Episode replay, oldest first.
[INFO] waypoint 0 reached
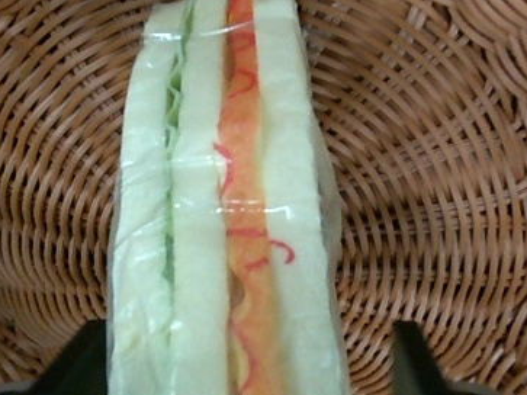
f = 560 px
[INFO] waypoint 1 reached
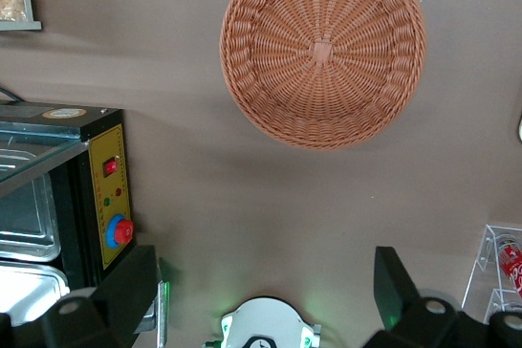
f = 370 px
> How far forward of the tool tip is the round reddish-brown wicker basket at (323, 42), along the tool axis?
Approximately 42.8 centimetres
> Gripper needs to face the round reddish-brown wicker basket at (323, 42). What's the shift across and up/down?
5.7 centimetres right, then 12.1 centimetres up
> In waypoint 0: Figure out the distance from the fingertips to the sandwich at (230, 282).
Approximately 4.9 centimetres
